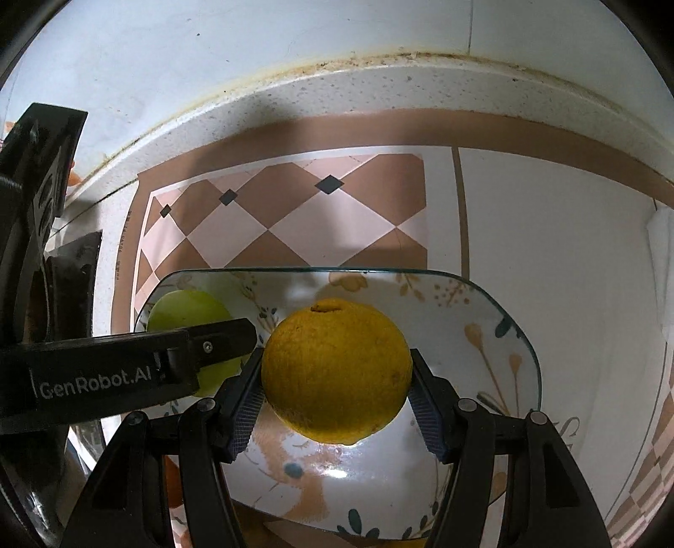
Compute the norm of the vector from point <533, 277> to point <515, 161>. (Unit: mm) approx. 77 millimeters
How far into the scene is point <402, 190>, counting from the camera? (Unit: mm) approx. 145 millimeters
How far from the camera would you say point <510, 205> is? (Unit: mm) approx. 126 millimeters
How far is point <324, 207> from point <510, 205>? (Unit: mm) approx. 117 millimeters
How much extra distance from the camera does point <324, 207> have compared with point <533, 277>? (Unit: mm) approx. 39 millimeters
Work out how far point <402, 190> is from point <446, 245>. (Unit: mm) approx. 42 millimeters
